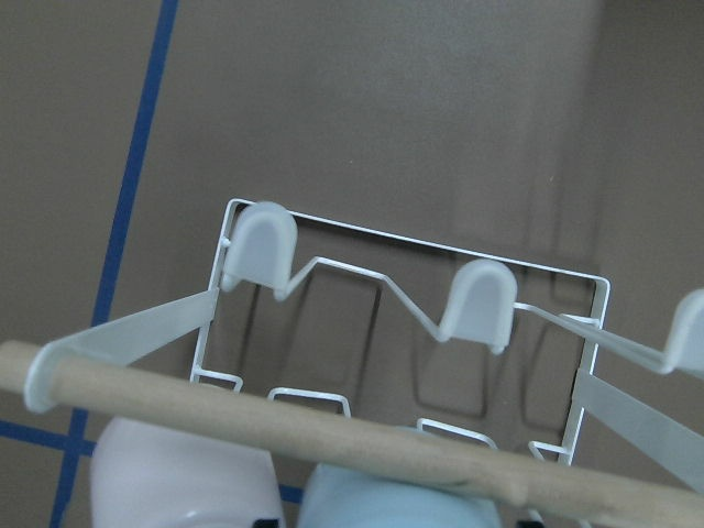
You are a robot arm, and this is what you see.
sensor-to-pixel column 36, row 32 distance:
12.2 in
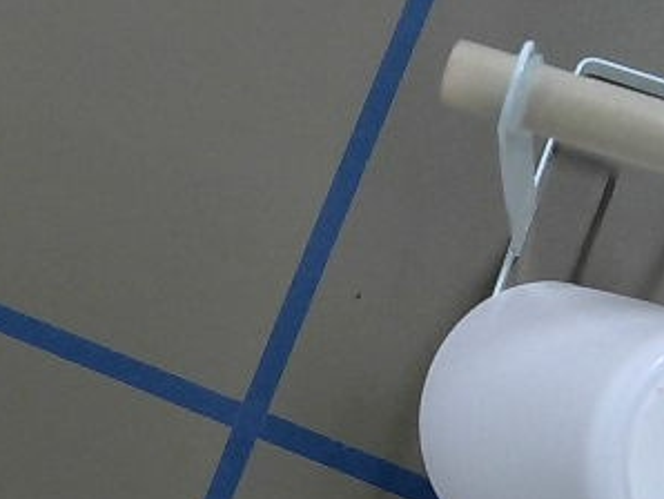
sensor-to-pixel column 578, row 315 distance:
9.2 in
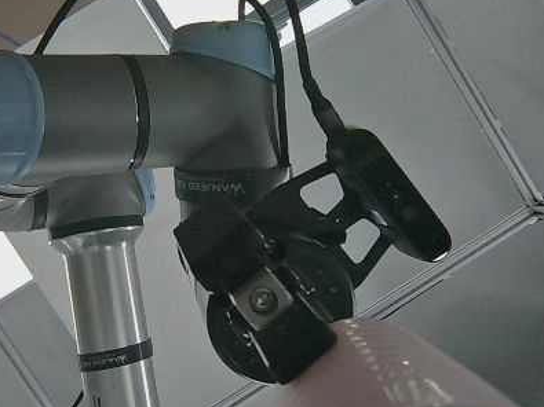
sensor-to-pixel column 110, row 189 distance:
24.5 in
